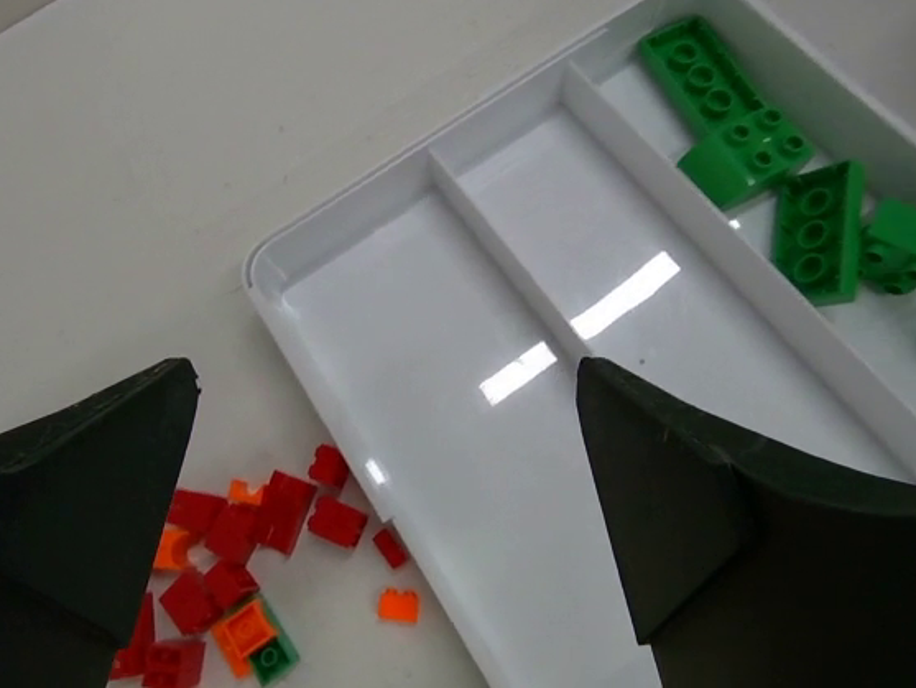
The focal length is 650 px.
Robot, how far forward along the gripper's axis is the dark red lego at <337, 522> from your fingertips?
16 millimeters
So is the green lego at <819, 203> closer to the fingertips, or the tray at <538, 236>?
the tray
Along the direction of approach, how far does the small green brick at <750, 153> lie ahead of the tips?
151 millimeters
Whether the small green brick at <750, 153> is to the gripper's right.
yep
Quick one: lateral offset from the jaws to the dark red lego at <337, 522>?
left 23 millimeters
